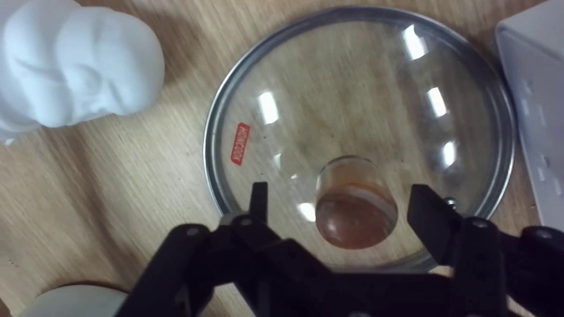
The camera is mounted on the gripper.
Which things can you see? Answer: I can see a glass lid with a metal rim and a brown knob, a white sculpted object, a white object at the right edge, a pale rounded object at the bottom left, and my dark gripper.
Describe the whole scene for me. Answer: A clear, round lid with a metal rim, a small red label and a brown knob lies on a light wooden surface, with bright reflections on its glass. My dark gripper reaches in from the bottom with a finger on either side of the knob. A white sculpted object is at the upper left, another white object is at the right edge, and something pale and rounded is at the bottom left.
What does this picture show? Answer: It shows a dark gripper positioned around the brown knob of a round glass lid on a wooden surface.
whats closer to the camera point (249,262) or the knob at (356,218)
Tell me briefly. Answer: Point (249,262) is closer to the camera.
